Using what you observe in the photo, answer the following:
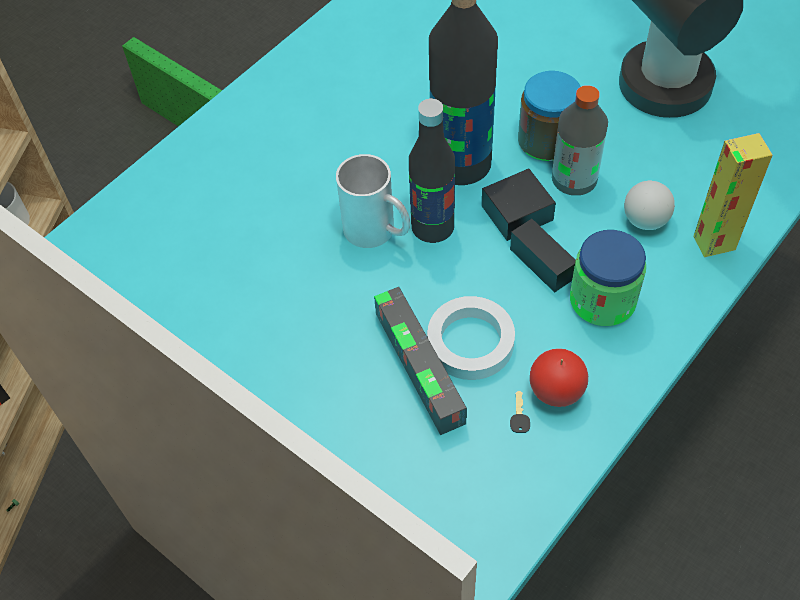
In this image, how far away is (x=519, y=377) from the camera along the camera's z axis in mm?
1298

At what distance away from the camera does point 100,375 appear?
4.000ft

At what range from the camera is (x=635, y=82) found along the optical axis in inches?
60.06

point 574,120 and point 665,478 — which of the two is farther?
point 665,478

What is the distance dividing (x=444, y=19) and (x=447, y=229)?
28.3 cm

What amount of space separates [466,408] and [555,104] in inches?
17.95

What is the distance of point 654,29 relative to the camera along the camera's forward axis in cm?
145.9

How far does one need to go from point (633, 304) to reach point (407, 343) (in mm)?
292

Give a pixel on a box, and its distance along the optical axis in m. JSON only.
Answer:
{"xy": [517, 202], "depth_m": 1.402}

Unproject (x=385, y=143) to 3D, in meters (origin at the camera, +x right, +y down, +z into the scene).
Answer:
(-0.021, -0.230, 1.524)

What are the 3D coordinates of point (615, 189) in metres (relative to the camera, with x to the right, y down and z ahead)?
(0.304, -0.156, 1.460)

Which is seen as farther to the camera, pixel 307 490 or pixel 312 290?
pixel 312 290

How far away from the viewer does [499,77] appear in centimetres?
159.1

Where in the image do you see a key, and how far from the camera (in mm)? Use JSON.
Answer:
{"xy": [519, 417], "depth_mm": 1264}

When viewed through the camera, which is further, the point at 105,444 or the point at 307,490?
the point at 105,444

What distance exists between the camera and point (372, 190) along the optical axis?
4.664ft

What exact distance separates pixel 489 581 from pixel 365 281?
1.432 feet

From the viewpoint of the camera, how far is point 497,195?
1410mm

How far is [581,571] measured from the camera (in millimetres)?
2052
